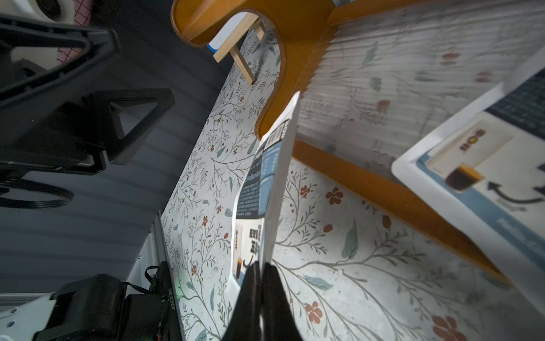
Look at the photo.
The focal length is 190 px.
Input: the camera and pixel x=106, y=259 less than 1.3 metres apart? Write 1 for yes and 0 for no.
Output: 1
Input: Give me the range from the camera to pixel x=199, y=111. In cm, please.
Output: 57.8 centimetres
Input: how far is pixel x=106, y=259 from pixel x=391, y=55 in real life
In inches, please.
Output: 30.7 inches
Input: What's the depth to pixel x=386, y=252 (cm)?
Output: 14.2 centimetres
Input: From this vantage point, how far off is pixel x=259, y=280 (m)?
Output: 0.081 metres
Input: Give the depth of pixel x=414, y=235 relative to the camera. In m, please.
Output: 0.134 metres
